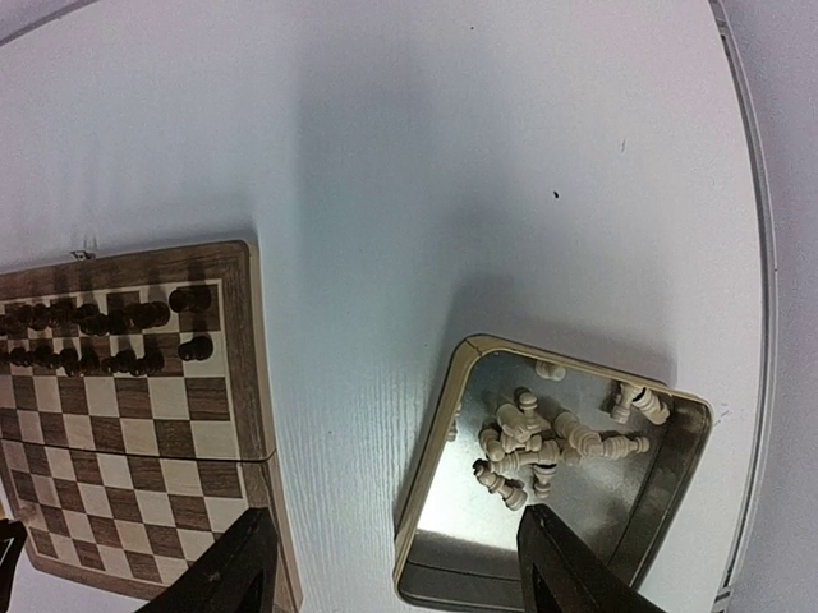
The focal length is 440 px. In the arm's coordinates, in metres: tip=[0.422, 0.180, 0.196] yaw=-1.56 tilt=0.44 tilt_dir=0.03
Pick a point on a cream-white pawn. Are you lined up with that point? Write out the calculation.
Cream-white pawn: at (513, 494)
Going straight down, the gripper lands at: (399, 377)
Gap right in the image ≈ 0.078 m
Gap up in the image ≈ -0.083 m
Image right, in the arm's axes = (cos(yaw), sin(yaw)) = (cos(-1.56), sin(-1.56)) = (0.011, -1.000)
Image up, in the arm's axes = (-sin(yaw), cos(yaw)) = (1.000, 0.011)
Move = gap right × image right + gap up × image up = 0.078 × (0.011, -1.000) + (-0.083) × (1.000, 0.011) = (-0.082, -0.079) m
New position = tip + move = (0.422, 0.180) + (-0.082, -0.079) = (0.340, 0.101) m
Distance to move = √((-0.082)² + (-0.079)²) = 0.114 m
Lined up (within 0.02 m)? 0.114 ≥ 0.02, so no
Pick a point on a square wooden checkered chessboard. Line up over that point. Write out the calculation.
Square wooden checkered chessboard: at (129, 471)
Going straight down, the gripper lands at: (399, 377)
Gap right in the image ≈ -0.201 m
Gap up in the image ≈ -0.072 m
Image right, in the arm's axes = (cos(yaw), sin(yaw)) = (cos(-1.56), sin(-1.56)) = (0.011, -1.000)
Image up, in the arm's axes = (-sin(yaw), cos(yaw)) = (1.000, 0.011)
Move = gap right × image right + gap up × image up = -0.201 × (0.011, -1.000) + (-0.072) × (1.000, 0.011) = (-0.074, 0.200) m
New position = tip + move = (0.422, 0.180) + (-0.074, 0.200) = (0.348, 0.380) m
Distance to move = √((-0.074)² + 0.200²) = 0.213 m
Lined up before moving (within 0.02 m)? 0.213 ≥ 0.02, so no
